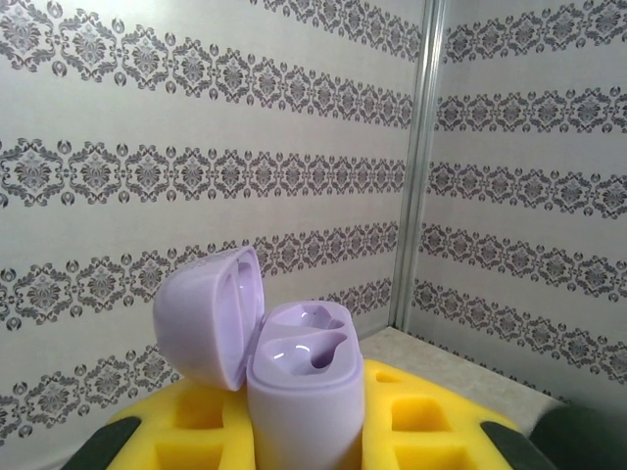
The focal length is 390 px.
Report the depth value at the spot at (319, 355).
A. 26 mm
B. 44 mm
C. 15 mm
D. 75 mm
D.
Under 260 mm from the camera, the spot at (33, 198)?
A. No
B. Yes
A.
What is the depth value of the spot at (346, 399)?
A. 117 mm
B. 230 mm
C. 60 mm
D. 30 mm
C.
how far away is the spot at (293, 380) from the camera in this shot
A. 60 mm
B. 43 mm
A.
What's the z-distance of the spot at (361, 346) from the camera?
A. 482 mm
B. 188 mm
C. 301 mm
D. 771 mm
D.
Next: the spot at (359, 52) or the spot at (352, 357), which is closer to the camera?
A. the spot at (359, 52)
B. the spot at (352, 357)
B.
